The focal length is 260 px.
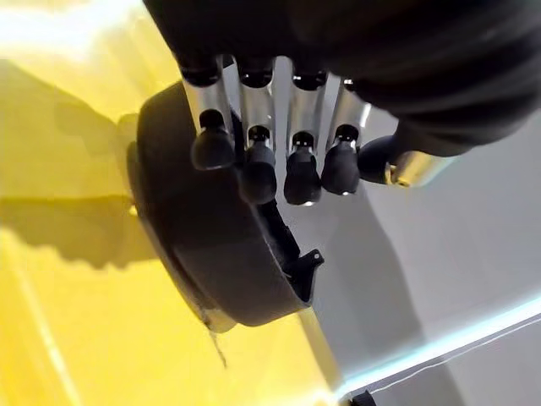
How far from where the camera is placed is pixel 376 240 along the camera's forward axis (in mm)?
708

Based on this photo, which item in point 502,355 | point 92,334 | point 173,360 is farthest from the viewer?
point 502,355

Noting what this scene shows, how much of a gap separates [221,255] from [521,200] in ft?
2.963

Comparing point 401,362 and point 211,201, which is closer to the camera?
point 211,201

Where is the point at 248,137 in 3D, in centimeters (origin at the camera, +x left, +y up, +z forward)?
(1.0, 2.7, 8.8)

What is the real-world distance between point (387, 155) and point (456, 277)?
790 mm

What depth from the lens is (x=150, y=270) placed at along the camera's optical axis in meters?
0.098

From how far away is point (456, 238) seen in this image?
70.4 cm

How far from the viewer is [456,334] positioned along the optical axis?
2.325ft

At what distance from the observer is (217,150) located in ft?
0.258

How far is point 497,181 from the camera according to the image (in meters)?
0.701

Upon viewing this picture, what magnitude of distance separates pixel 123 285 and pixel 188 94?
64 millimetres

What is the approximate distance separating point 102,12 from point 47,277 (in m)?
0.206

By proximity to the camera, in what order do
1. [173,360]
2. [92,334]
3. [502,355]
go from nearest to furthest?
[92,334] < [173,360] < [502,355]

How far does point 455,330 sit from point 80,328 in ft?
2.863

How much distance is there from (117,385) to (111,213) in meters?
0.065

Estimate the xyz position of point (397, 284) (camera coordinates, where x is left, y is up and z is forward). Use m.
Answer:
(-0.324, -0.178, 0.708)

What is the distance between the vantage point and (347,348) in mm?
714

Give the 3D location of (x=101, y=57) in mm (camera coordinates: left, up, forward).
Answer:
(104, 95, 155)

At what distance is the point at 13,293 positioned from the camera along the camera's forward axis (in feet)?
0.205

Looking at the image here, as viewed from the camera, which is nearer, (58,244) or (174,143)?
(58,244)

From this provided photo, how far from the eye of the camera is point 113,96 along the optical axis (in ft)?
0.445

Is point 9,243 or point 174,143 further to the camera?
point 174,143
